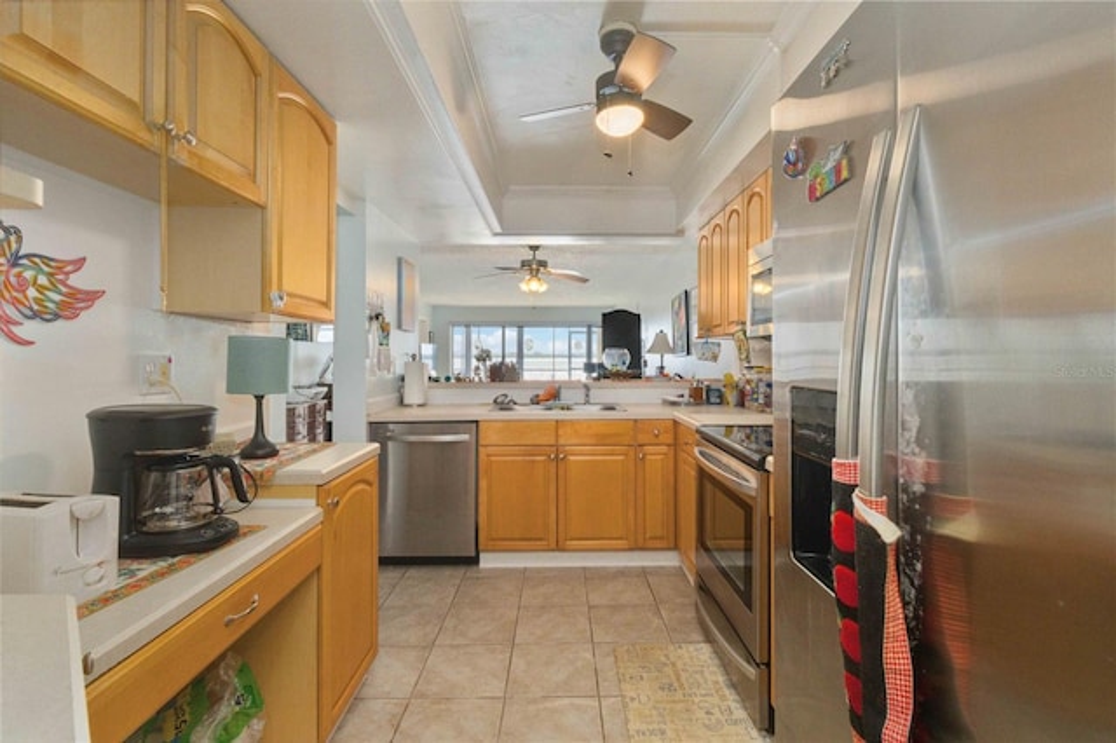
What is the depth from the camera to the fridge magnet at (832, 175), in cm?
87.2
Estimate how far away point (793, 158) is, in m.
1.010
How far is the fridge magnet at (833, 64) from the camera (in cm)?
86.7
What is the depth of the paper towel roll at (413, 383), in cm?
353.5
